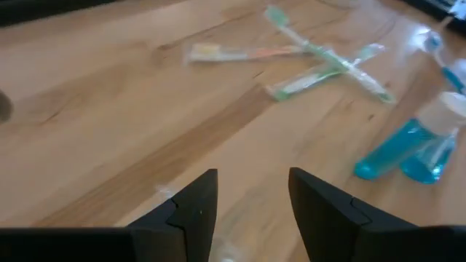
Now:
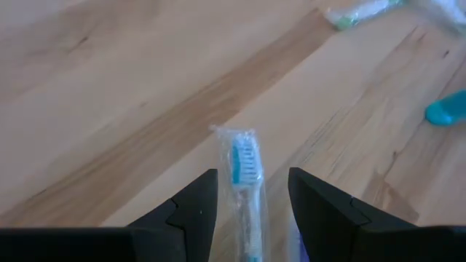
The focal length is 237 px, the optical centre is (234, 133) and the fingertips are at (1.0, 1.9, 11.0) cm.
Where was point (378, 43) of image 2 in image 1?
[311, 110]
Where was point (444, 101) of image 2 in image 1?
[370, 157]
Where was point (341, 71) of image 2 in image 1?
[278, 134]
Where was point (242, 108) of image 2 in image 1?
[187, 168]
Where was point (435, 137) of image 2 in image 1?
[365, 189]
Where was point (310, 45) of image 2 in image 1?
[251, 114]
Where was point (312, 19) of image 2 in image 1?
[254, 93]
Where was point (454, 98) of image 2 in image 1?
[379, 152]
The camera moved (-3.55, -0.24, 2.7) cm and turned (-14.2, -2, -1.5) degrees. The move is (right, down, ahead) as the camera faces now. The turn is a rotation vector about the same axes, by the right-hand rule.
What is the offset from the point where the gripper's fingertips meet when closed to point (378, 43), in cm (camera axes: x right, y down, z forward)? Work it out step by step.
In image 1: (311, 110)
Lens distortion: small
With the camera's turn undone = (311, 110) rotated by (14.2, 2, 1.5) degrees = (326, 50)
Disparity in x = 326 - 378 = -52 px
Pixels from centre = 326 - 234 = 92 px
Depth = (focal length * move right - pixels from centre * move ahead) / disparity = (237 * (-3.55) - 92 * 2.7) / (-52) = (-841.35 - 248.4) / (-52) = -1089.75 / (-52) = 21.0 cm
Right of the camera: about 13.0 cm
Down from the camera: about -8.1 cm
From the fingertips = (right, down, depth) - fingertips = (13.0, -8.1, 21.0) - (1.0, 1.9, 11.0) = (12.0, -10.0, 10.0) cm
Between the fingers? no
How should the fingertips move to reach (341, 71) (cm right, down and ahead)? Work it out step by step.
In image 1: (278, 134)
Lens distortion: small
With the camera's turn undone = (278, 134) rotated by (14.2, 2, 1.5) degrees = (289, 75)
Disparity in x = 289 - 341 = -52 px
Pixels from centre = 289 - 234 = 55 px
Depth = (focal length * move right - pixels from centre * move ahead) / disparity = (237 * (-3.55) - 55 * 2.7) / (-52) = (-841.35 - 148.5) / (-52) = -989.85 / (-52) = 19.0 cm
Right of the camera = (x - centre x) * depth / focal length = (341 - 234) * 19.0 / 237 = 8.6 cm
Down from the camera = (y - centre y) * depth / focal length = (71 - 133) * 19.0 / 237 = -5.0 cm
From the fingertips = (right, down, depth) - fingertips = (8.6, -5.0, 19.0) - (1.0, 1.9, 11.0) = (7.6, -6.9, 8.0) cm
Between the fingers? no
